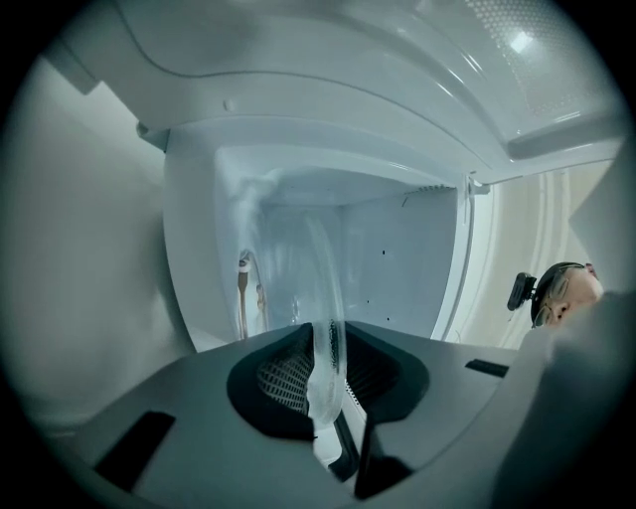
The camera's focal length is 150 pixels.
[request] The surface at (x=219, y=130) is how far from the camera? Roughly is fine.
[reply] 63 mm
[request] How far away from the viewer does the surface at (x=345, y=233) sit? Roughly is fine.
[reply] 322 mm
[request] the surface at (x=356, y=249) further than 500 mm from cam
[reply] No
[request] So how far away from us is the surface at (x=194, y=235) in this picture? Roughly is fine.
[reply] 67 mm
